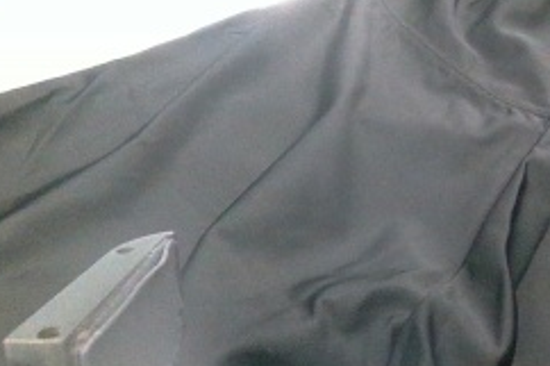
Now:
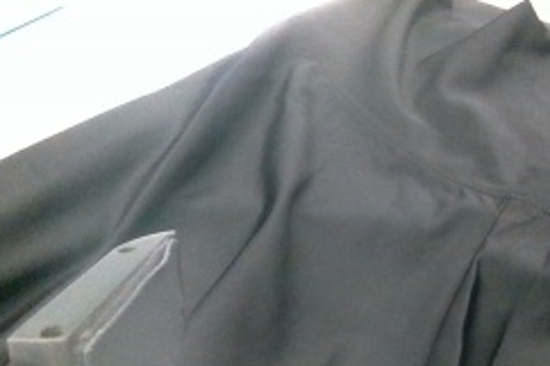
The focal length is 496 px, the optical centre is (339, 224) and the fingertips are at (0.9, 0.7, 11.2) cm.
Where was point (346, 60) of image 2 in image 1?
out of view
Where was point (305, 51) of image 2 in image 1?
out of view
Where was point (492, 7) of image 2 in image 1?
out of view
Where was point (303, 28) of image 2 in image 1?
out of view
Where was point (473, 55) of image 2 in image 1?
out of view
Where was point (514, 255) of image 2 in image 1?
out of view
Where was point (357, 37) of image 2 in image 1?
out of view
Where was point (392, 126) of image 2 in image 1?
[446, 52]
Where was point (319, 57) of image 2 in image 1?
out of view
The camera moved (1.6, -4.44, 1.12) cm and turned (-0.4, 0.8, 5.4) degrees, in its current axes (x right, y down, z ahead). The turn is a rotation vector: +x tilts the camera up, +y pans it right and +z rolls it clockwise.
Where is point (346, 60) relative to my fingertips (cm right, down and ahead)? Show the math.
In image 1: out of view, so can't triangulate
Estimated depth: about 25.9 cm
Right of the camera = (x - centre x) * depth / focal length = (346 - 339) * 25.9 / 496 = 0.4 cm
Down from the camera = (y - centre y) * depth / focal length = (60 - 224) * 25.9 / 496 = -8.6 cm
Offset = (right, down, depth) - fingertips = (0.4, -8.6, 25.9) - (0.9, 0.7, 11.2) = (-0.5, -9.3, 14.7) cm
Would closing now pinch that exact spot? no
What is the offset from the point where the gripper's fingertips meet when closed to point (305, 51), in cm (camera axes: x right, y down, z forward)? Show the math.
In image 1: out of view, so can't triangulate
Estimated depth: about 26.4 cm
Right of the camera = (x - centre x) * depth / focal length = (305 - 339) * 26.4 / 496 = -1.8 cm
Down from the camera = (y - centre y) * depth / focal length = (51 - 224) * 26.4 / 496 = -9.2 cm
Offset = (right, down, depth) - fingertips = (-1.8, -9.2, 26.4) - (0.9, 0.7, 11.2) = (-2.7, -9.9, 15.2) cm
Would closing now pinch that exact spot? no
